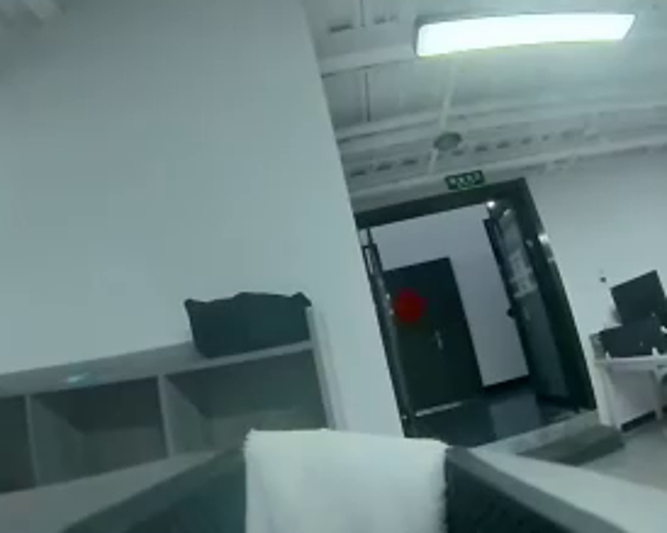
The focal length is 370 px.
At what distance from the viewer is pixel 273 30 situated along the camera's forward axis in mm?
884

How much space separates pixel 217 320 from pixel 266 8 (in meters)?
0.889

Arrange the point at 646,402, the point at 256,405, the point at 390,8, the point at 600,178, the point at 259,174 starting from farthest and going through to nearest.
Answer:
the point at 600,178 > the point at 646,402 > the point at 390,8 > the point at 259,174 > the point at 256,405

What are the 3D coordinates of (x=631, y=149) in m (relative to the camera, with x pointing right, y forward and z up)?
(3.275, 3.221, 1.285)

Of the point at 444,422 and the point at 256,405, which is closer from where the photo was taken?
the point at 256,405

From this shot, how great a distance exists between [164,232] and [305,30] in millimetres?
640

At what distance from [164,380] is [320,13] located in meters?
1.836

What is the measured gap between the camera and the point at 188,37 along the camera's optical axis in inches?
36.05

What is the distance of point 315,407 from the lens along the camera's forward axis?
63.1 cm

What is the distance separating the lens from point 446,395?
348.3 cm

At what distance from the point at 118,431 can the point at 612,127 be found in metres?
4.256

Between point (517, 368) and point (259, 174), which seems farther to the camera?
point (517, 368)

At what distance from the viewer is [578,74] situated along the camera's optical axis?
87.39 inches

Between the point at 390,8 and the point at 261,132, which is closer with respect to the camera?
the point at 261,132

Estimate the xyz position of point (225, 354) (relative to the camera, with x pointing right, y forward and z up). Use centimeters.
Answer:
(-18.3, 59.5, -14.8)

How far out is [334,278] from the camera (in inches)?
26.93

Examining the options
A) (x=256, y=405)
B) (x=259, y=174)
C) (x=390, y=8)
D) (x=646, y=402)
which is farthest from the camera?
(x=646, y=402)

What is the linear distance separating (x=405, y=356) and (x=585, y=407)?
182.4 cm

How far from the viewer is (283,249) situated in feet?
2.332

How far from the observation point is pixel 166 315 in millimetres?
702

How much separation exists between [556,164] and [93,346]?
13.027 feet

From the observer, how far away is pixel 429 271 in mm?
3819

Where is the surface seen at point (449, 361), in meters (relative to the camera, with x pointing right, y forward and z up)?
(1.179, 3.566, -0.975)
